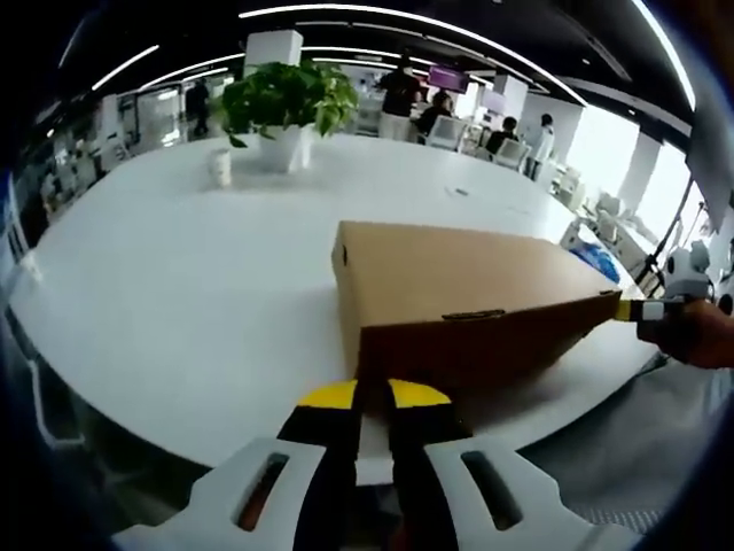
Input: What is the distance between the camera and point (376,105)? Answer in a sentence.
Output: Along the camera's viewing axis, point (376,105) is 2.55 m out.
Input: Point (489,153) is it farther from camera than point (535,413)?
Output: yes
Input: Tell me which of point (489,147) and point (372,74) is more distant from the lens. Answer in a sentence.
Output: Between point (489,147) and point (372,74), the object deeper in the scene is point (372,74).
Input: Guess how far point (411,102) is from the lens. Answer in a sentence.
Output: The distance between the lens and point (411,102) is 2.31 m.
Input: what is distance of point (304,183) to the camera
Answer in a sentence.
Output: Relative to the camera, point (304,183) sits at a depth of 0.51 m.
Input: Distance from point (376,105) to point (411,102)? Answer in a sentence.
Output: The actual distance between point (411,102) and point (376,105) is close to 0.49 m.
